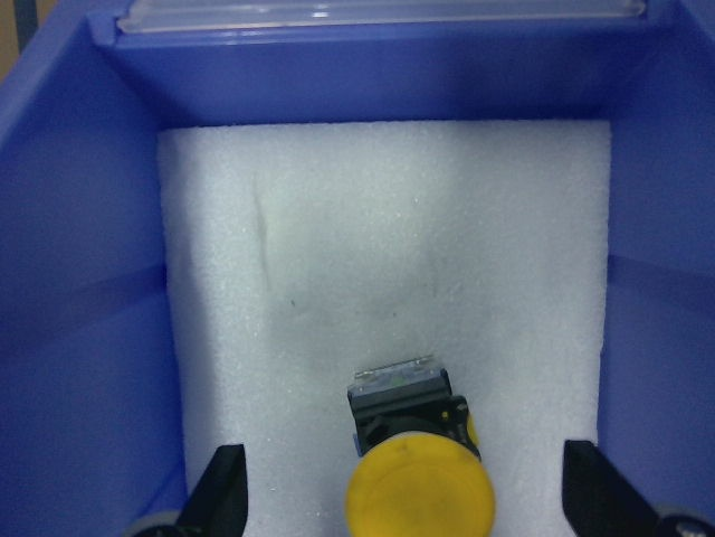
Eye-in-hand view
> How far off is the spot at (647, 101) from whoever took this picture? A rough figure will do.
17 cm.
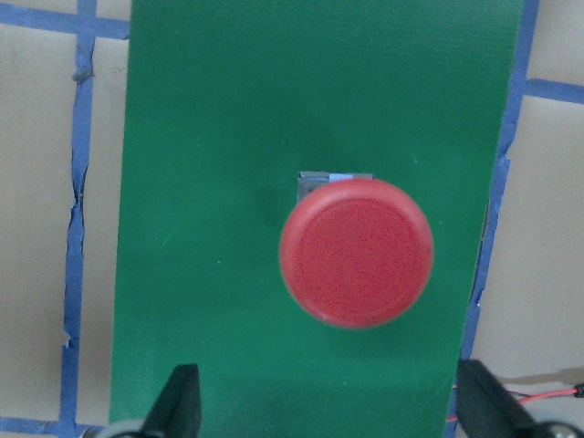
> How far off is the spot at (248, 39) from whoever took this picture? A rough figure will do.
16 cm.
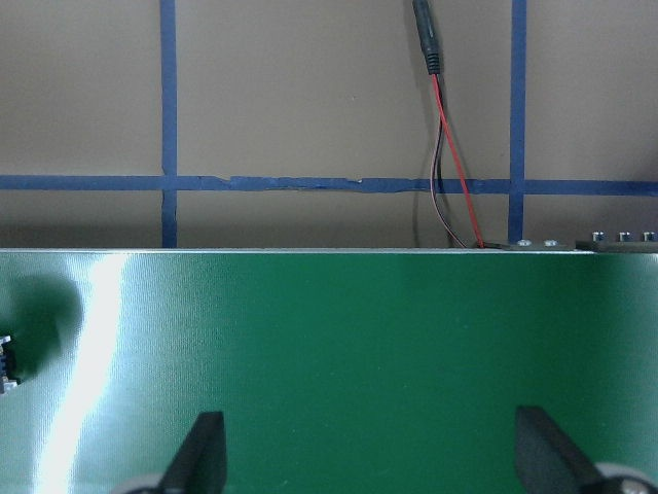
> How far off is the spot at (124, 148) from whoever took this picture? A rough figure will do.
32 cm.
